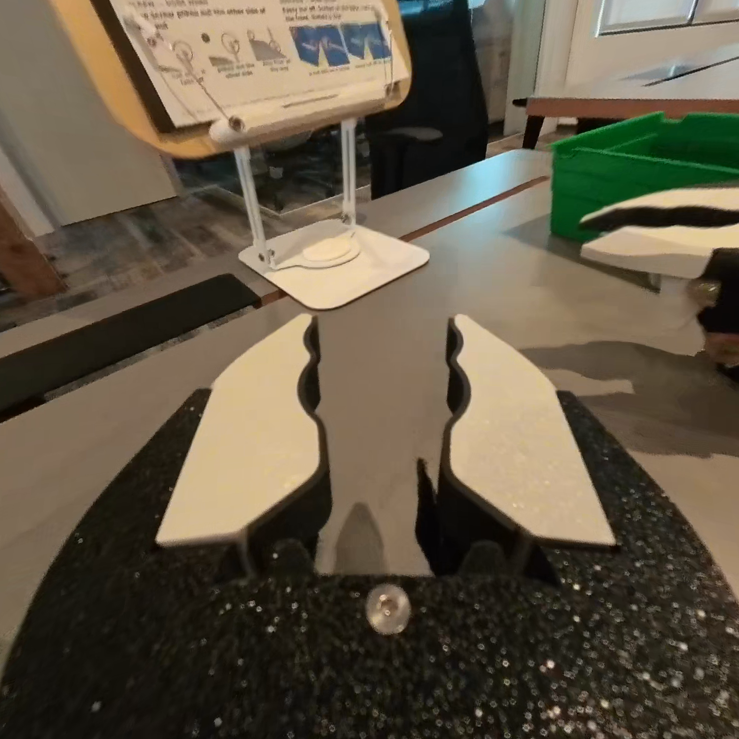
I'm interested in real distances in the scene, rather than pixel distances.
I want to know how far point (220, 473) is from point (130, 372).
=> 0.327 m
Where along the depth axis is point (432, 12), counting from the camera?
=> 1.056 m
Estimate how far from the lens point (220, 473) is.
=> 0.074 m
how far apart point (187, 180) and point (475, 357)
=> 4.389 m
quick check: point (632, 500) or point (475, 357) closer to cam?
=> point (632, 500)
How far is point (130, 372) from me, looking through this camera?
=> 0.345 m
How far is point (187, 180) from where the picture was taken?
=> 3.643 m
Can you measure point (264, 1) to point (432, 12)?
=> 1.094 m
